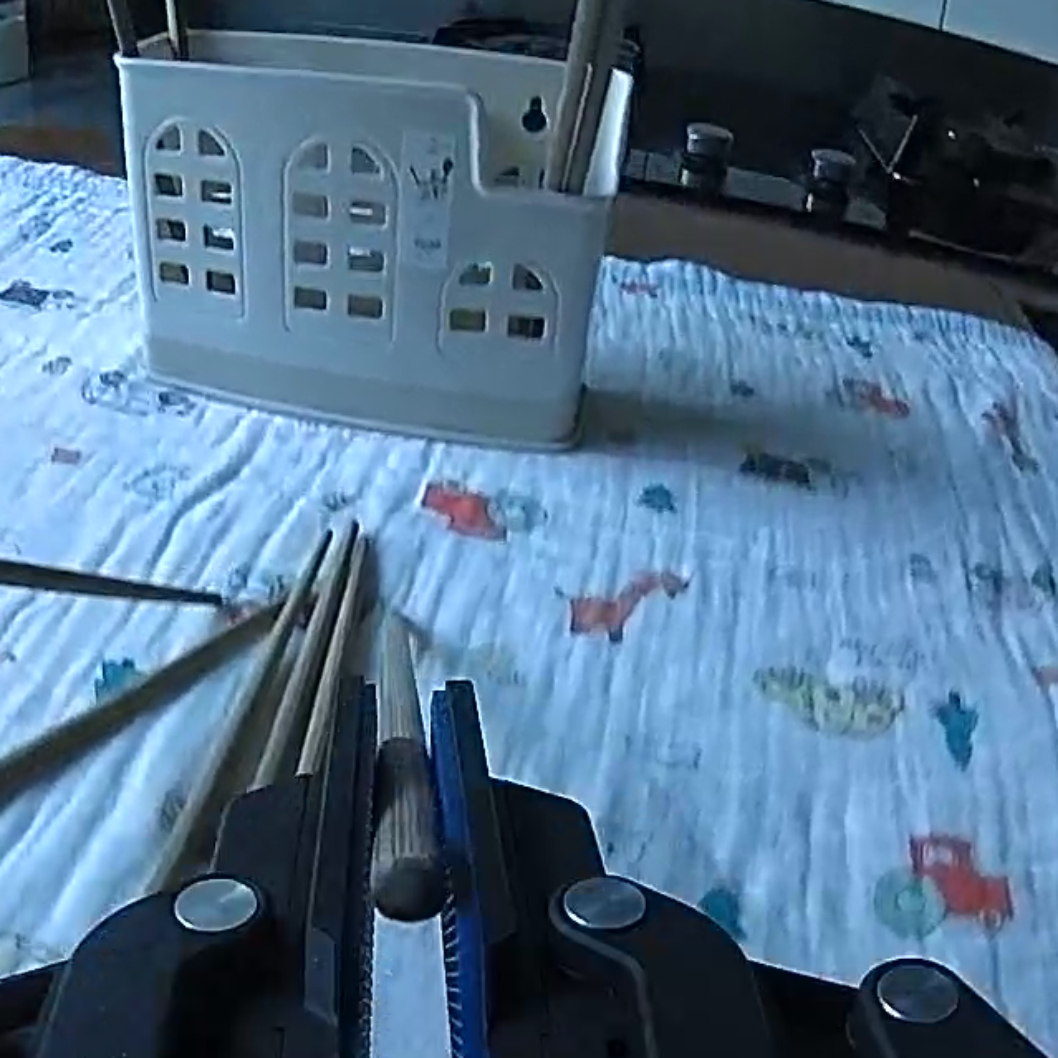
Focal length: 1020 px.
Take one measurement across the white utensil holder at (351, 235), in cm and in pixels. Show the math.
Physical size ≈ 15.7 cm
Opposite edges: (334, 419), (379, 41)
Apparent size = √((379 - 334)² + (419 - 41)²) = 381 px
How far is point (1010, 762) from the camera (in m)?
0.271
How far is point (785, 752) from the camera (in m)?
0.278
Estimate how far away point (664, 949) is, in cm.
7.4
